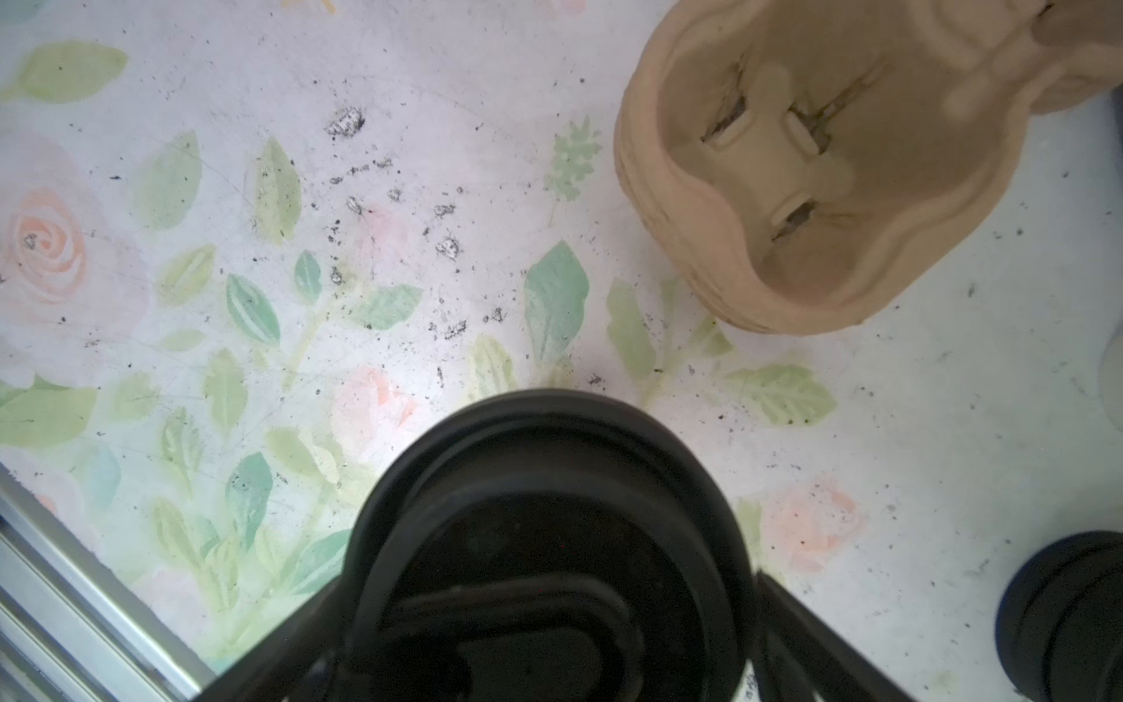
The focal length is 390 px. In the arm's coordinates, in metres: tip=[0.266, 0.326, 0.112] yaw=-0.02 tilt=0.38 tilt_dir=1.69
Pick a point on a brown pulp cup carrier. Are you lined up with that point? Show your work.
Brown pulp cup carrier: at (820, 127)
Where the gripper would land: (546, 596)
Offset right in the image ~ 0.101 m
Offset up in the image ~ 0.133 m
Image right, in the arm's axes = (cos(yaw), sin(yaw)) = (cos(-0.02), sin(-0.02)) = (1.000, -0.020)
Image up, in the arm's axes = (-sin(yaw), cos(yaw)) = (0.020, 1.000)
Move = offset right * image right + offset up * image up = 0.101 * (1.000, -0.020) + 0.133 * (0.020, 1.000) = (0.104, 0.131) m
Target = tip + move = (0.266, 0.326) + (0.104, 0.131) = (0.370, 0.457) m
Length of the move = sqrt(0.104**2 + 0.131**2) = 0.167 m
Lined up (within 0.02 m)? 0.167 >= 0.02, so no
